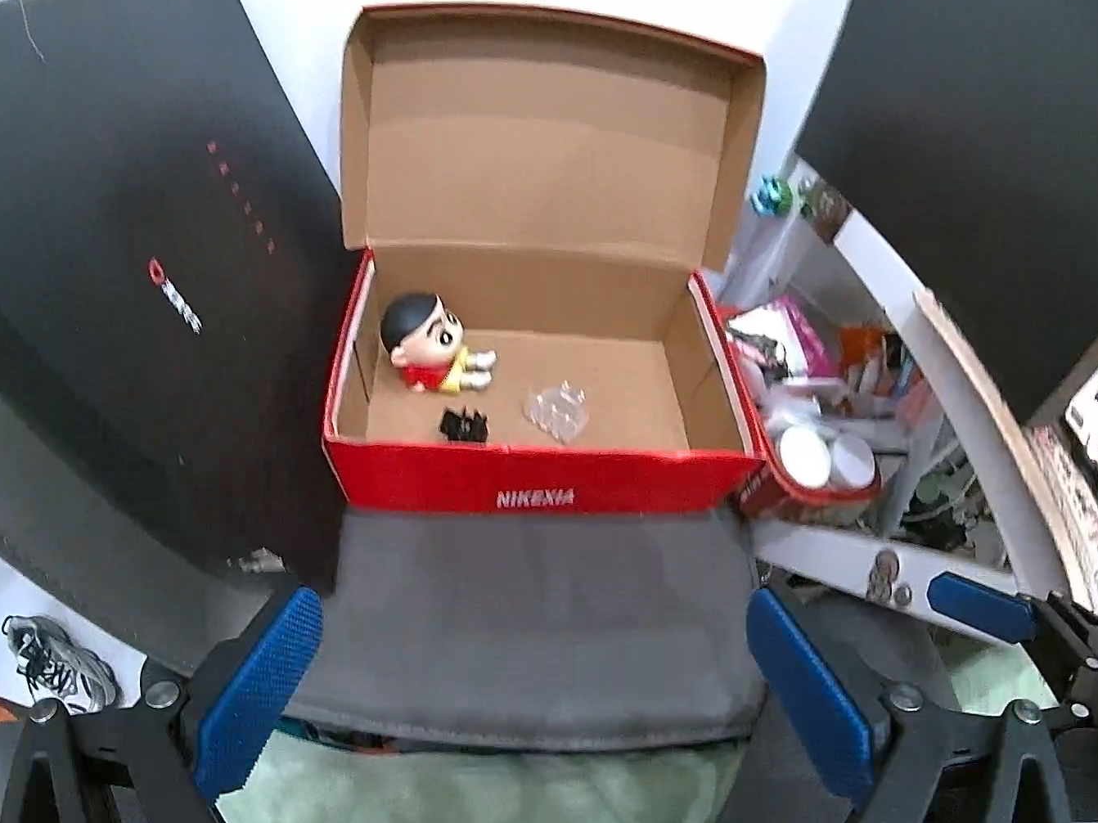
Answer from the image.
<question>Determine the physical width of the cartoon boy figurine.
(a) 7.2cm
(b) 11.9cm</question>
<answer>(a) 7.2cm</answer>
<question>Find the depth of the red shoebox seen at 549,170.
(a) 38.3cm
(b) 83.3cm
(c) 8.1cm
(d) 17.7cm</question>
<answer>(a) 38.3cm</answer>
